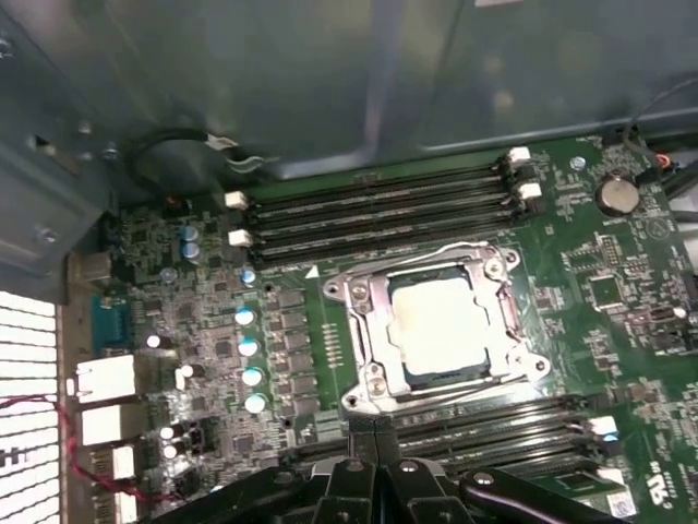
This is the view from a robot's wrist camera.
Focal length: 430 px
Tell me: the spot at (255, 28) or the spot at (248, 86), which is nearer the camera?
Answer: The spot at (255, 28).
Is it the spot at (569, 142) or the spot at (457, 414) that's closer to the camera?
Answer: The spot at (457, 414).
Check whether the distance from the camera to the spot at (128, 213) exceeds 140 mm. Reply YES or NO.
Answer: YES.
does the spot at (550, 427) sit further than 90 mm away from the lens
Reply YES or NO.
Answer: YES.
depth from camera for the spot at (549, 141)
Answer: Approx. 245 mm.
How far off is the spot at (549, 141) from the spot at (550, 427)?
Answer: Approx. 154 mm.
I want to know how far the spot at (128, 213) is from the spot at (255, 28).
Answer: Approx. 135 mm.
